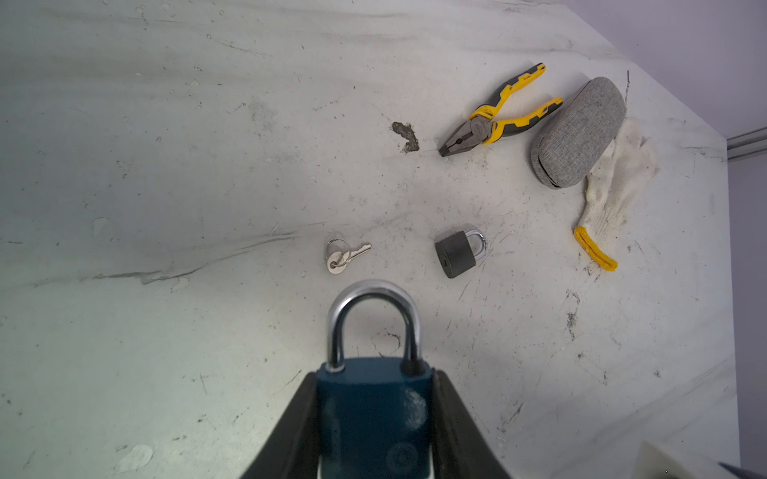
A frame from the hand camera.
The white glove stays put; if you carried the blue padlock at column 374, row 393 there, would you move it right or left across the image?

right

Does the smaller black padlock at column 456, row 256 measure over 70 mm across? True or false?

false

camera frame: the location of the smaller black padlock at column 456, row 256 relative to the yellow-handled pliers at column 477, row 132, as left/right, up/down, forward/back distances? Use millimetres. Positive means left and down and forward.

(+27, +109, -23)

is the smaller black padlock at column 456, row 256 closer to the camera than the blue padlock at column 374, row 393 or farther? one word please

farther

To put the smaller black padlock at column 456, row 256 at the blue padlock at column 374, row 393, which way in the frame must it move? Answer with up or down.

down

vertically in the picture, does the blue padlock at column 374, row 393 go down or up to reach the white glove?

up

